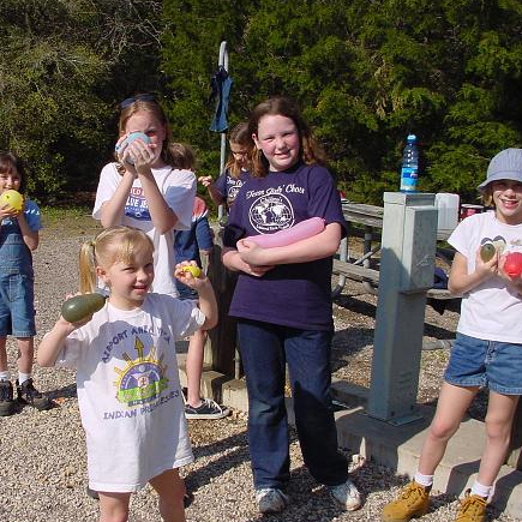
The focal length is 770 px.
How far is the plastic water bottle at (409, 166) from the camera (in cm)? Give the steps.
Edge pixels: (411, 133), (408, 192)
Physical size ~ 31.7 cm
Size in the image = sqrt((411 - 408)**2 + (192 - 133)**2) = 59 px
Depth = focal length * physical size / size in the image = 770 * 31.7 / 59 = 413.7 cm
